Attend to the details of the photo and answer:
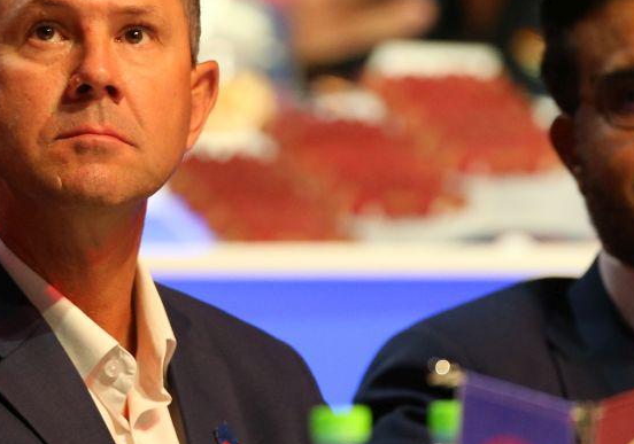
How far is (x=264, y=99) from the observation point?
351 inches

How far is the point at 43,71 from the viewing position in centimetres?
466

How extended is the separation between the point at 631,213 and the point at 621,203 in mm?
29

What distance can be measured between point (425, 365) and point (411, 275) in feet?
6.88

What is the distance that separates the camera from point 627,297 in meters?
5.60

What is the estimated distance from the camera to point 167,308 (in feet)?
16.8

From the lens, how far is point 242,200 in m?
7.94

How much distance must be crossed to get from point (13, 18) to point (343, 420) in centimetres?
124

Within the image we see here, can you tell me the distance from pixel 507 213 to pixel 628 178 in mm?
2634

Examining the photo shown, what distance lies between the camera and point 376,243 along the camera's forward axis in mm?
7932

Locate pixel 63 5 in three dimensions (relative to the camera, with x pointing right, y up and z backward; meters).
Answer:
(-0.28, 0.24, -4.70)

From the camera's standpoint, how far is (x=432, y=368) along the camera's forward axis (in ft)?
17.5

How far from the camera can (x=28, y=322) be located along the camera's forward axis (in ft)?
15.5

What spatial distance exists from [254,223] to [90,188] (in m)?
3.22

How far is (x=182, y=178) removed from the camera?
8043 millimetres

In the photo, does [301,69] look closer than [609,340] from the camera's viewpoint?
No

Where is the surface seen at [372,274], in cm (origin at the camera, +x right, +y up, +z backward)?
(10, -9, -748)

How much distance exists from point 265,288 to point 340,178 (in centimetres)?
80

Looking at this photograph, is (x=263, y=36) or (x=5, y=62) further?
(x=263, y=36)

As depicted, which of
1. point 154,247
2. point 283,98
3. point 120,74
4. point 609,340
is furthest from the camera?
point 283,98

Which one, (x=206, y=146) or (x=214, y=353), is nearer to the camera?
(x=214, y=353)

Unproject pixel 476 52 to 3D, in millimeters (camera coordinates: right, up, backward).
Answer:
(392, 419, -10358)

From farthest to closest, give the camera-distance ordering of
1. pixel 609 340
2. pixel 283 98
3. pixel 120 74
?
pixel 283 98, pixel 609 340, pixel 120 74
